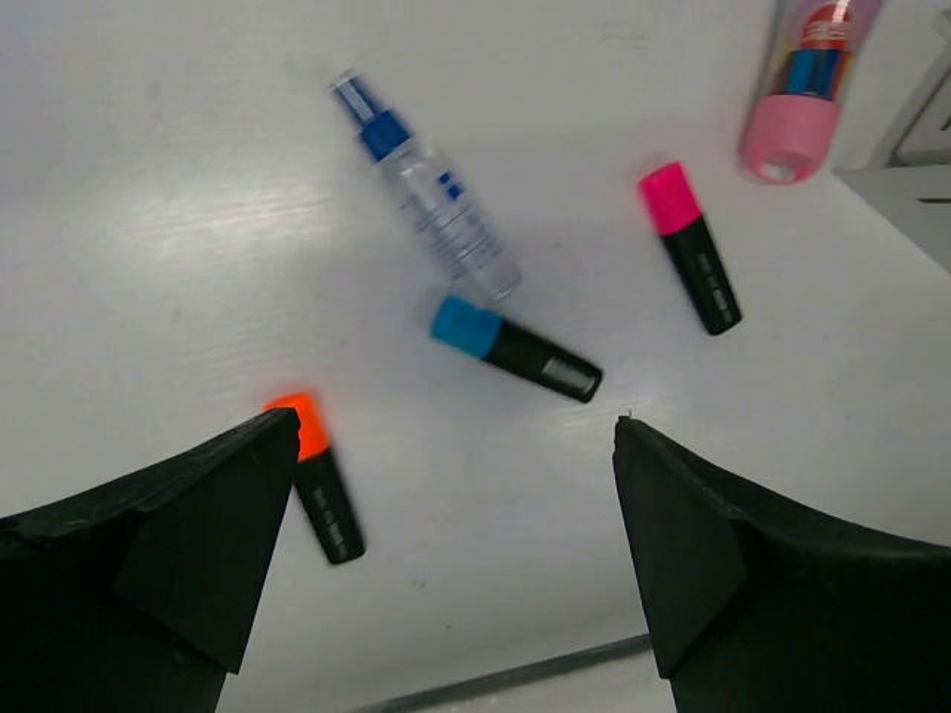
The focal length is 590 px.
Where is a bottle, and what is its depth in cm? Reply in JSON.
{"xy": [434, 201], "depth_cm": 28.4}
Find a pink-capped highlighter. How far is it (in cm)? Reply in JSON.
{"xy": [672, 201], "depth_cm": 32.1}
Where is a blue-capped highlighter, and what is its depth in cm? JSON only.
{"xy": [467, 327], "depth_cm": 31.6}
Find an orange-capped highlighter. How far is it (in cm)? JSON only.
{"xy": [318, 482], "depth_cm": 32.2}
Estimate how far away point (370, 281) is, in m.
0.314
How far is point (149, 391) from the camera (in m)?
0.305
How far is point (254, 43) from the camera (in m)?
0.276
